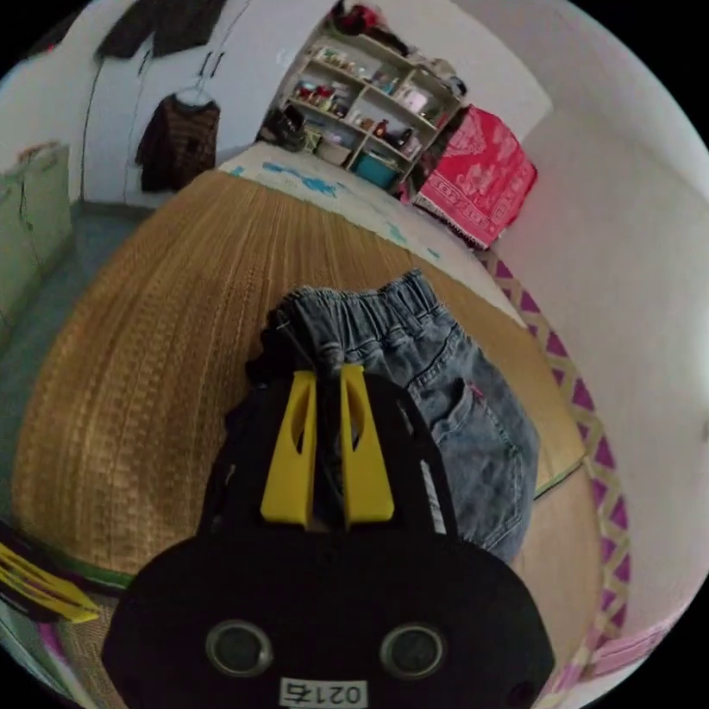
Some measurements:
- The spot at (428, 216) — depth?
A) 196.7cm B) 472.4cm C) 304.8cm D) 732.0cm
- A
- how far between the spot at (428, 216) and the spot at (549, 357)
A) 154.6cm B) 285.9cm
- A
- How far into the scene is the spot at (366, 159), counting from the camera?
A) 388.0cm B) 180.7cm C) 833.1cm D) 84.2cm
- B
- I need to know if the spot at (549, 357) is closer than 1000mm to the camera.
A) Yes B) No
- B
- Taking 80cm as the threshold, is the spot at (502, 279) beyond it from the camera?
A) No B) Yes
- B
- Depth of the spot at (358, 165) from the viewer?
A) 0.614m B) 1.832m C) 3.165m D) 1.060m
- B
